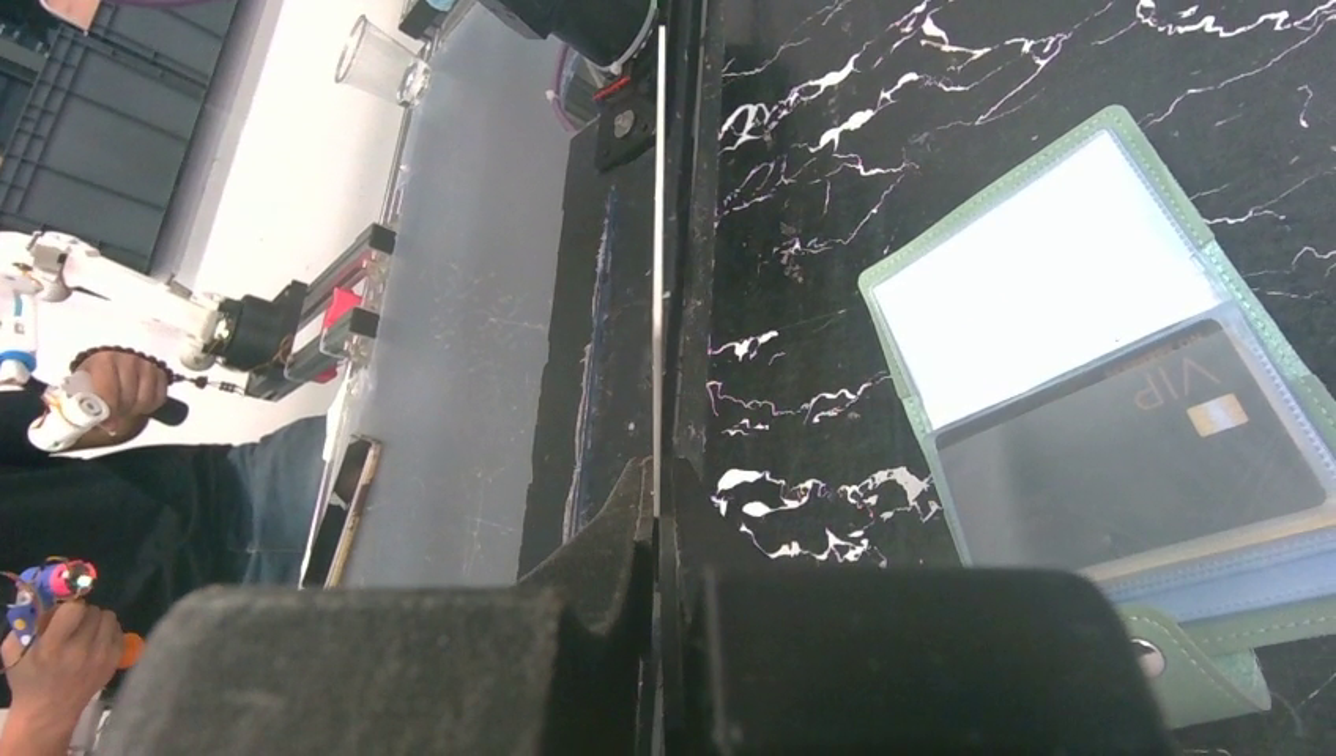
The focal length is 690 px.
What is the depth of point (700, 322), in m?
0.36
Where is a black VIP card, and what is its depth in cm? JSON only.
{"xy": [1143, 457], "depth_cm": 18.6}
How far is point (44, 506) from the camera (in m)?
0.81
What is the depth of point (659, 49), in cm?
44.9
